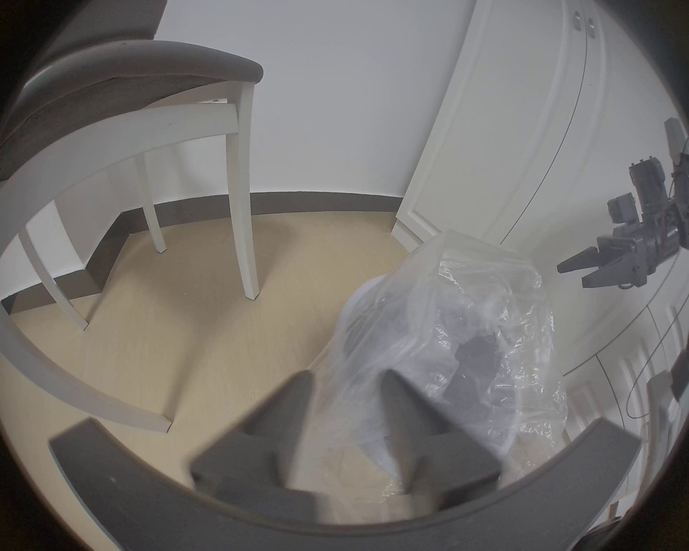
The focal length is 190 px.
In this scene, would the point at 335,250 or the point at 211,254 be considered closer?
the point at 211,254

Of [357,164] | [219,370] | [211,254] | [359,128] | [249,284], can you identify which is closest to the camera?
[219,370]

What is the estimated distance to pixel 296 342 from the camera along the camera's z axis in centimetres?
37.3

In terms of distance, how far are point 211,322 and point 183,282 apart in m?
0.16

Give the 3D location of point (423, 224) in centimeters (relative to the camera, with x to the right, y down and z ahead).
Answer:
(29.0, -19.0, 63.5)

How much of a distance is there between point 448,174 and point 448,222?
15.7 cm

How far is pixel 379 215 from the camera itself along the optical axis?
93.4 centimetres

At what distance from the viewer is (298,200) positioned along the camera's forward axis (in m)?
0.72

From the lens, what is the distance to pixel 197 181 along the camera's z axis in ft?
1.57

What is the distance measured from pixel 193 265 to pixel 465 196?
820 millimetres

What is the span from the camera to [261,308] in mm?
406

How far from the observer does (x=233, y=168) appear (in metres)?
0.21

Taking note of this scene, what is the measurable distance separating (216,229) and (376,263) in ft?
1.89

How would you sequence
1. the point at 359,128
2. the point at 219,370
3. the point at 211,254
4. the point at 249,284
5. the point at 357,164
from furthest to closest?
the point at 357,164
the point at 359,128
the point at 211,254
the point at 249,284
the point at 219,370

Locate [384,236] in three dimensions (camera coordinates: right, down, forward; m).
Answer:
(0.174, -0.169, 0.780)

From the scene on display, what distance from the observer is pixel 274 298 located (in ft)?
1.43

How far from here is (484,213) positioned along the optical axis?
0.43 meters

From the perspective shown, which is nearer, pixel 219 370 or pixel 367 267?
pixel 219 370

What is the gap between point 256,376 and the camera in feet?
0.99

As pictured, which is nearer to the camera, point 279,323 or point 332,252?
point 279,323

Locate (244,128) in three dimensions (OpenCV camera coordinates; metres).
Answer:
(-0.131, -0.195, 0.185)

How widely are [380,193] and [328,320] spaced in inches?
28.60

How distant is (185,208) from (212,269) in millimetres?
307
